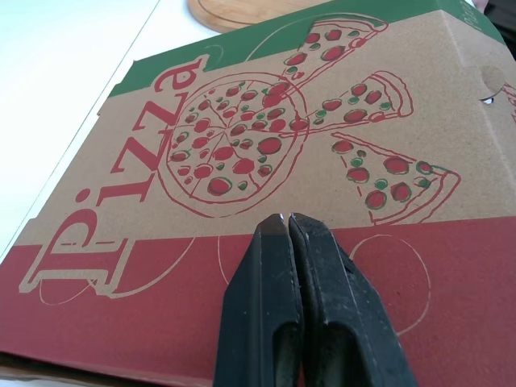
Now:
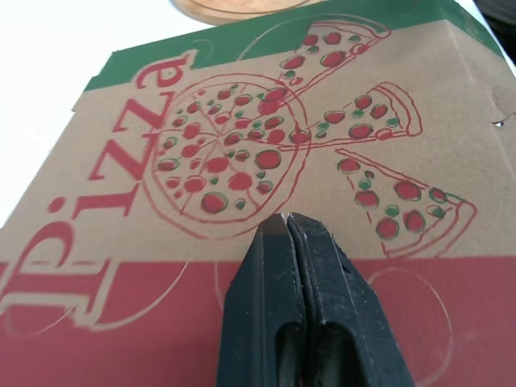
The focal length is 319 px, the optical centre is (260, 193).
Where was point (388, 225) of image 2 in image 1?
[376, 197]
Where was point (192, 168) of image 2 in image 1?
[201, 157]
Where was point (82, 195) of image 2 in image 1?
[105, 186]
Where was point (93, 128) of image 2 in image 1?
[116, 128]
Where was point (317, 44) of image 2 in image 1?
[318, 41]
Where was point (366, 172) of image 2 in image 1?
[358, 152]
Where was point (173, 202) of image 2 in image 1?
[184, 188]
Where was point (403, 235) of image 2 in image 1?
[390, 205]
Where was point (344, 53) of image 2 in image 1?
[343, 47]
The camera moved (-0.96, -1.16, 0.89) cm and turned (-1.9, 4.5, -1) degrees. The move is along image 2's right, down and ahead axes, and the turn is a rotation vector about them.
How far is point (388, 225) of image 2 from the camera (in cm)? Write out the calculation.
Same point in image 1: (376, 197)
Lens distortion: small
Without the rotation = (376, 197) rotated by (1.9, -4.5, 1) degrees = (348, 188)
Shift in x = 348 − 388 = -40 px
Pixels from centre = 348 − 260 = 88 px
Depth = (focal length × move right − pixels from centre × move ahead) ÷ shift = (319 × (-0.96) − 88 × 0.89) ÷ (-40) = (-306.24 − 78.32) ÷ (-40) = -384.56 ÷ (-40) = 9.6 cm
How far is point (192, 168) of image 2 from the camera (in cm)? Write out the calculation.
Same point in image 1: (201, 157)
Lens distortion: small
Without the rotation = (201, 157) rotated by (1.9, -4.5, 1) degrees = (175, 144)
Shift in y = 144 − 168 = -24 px
Pixels from centre = 144 − 193 = -49 px
Depth = (focal length × move down − pixels from centre × move ahead) ÷ shift = (319 × (-1.16) − (-49) × 0.89) ÷ (-24) = (-370.04 − (-43.61)) ÷ (-24) = -326.43 ÷ (-24) = 13.6 cm
